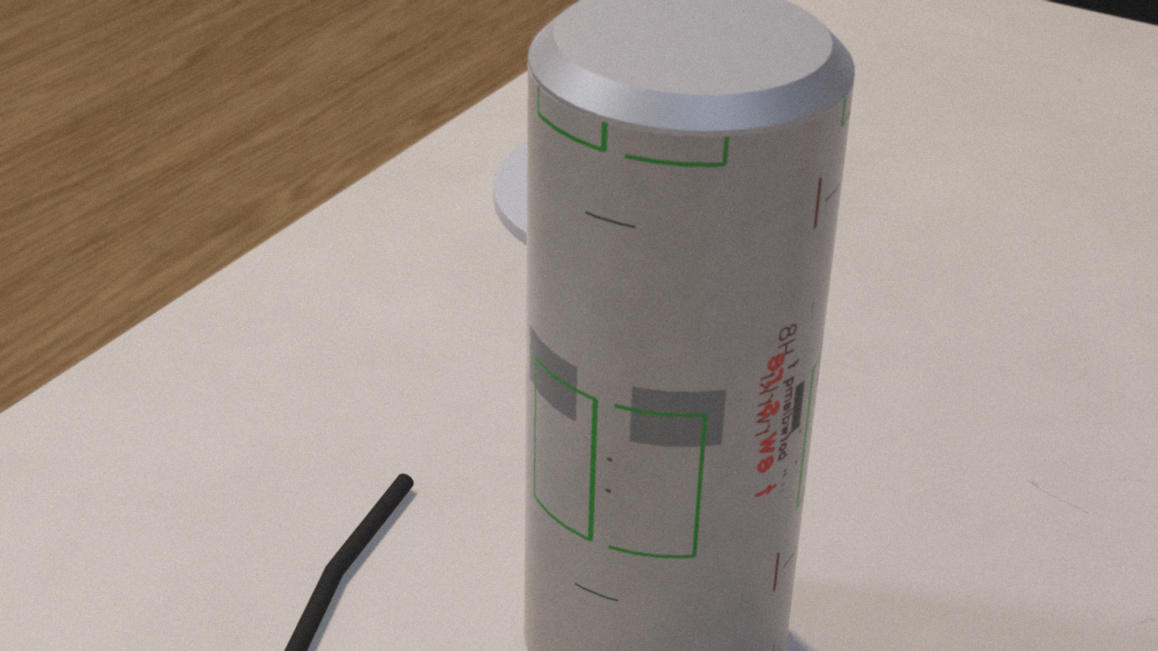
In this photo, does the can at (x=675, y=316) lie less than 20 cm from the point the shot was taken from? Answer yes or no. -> No
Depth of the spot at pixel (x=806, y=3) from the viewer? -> 63.7 cm, roughly.
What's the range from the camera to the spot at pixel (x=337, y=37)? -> 228.6 cm from the camera.
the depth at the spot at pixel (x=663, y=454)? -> Somewhere near 29.0 cm.
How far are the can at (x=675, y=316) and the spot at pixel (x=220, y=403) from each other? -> Straight line: 17.6 cm.
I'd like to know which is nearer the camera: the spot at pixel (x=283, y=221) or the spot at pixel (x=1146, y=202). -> The spot at pixel (x=1146, y=202) is closest.
